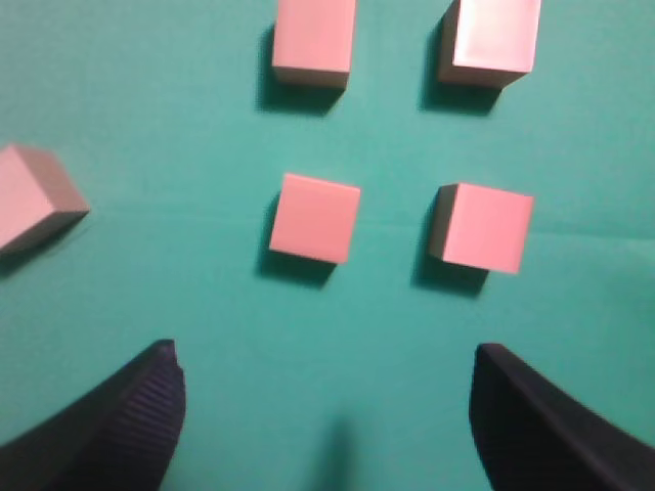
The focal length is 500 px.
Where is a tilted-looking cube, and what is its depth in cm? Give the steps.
Location: (42, 202)
Endpoints: (45, 151), (45, 238)
Size in pixels = 238 - 151 = 87 px
Real size ≈ 3.6 cm
Depth = focal length * real size / size in pixels = 500 * 3.6 / 87 = 20.7 cm
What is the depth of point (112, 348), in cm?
22.5
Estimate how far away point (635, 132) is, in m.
0.222
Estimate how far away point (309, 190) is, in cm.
19.1
